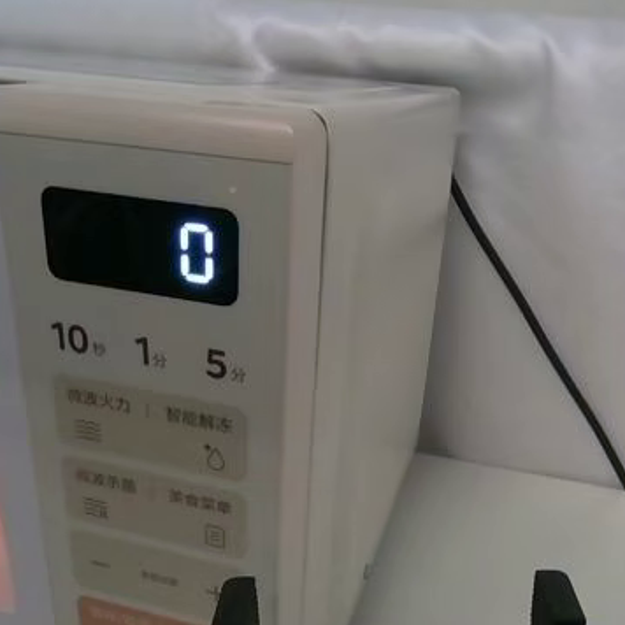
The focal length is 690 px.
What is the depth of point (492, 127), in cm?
41.7
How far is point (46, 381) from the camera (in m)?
0.194
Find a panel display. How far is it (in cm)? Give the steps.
Location: (146, 246)
Edge pixels: (134, 290), (146, 199)
Size in the image = sqrt((146 - 134)^2 + (290 - 199)^2) = 92 px
Actual size ≈ 2.3 cm
Distance from the camera = focal length * actual size / size in the image = 690 * 2.3 / 92 = 17.2 cm
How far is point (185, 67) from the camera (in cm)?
44.3
